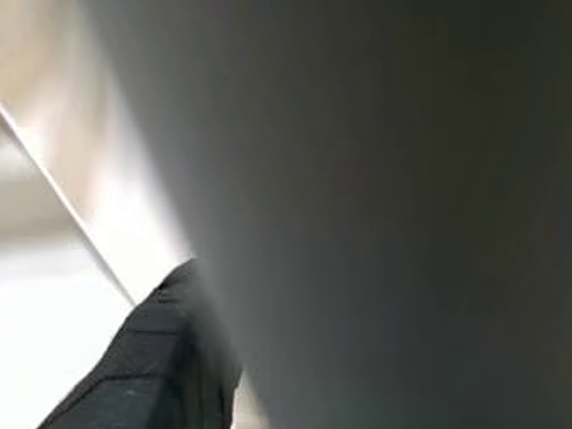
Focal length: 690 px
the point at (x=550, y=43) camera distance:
0.045 m
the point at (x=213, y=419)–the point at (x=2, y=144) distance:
0.252 m
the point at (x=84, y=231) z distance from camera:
0.272 m
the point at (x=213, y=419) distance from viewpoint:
0.077 m
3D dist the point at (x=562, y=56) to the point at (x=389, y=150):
0.014 m
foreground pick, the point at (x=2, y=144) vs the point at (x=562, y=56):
the point at (x=562, y=56)
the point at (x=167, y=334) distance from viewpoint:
0.076 m
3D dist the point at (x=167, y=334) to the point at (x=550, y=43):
0.050 m
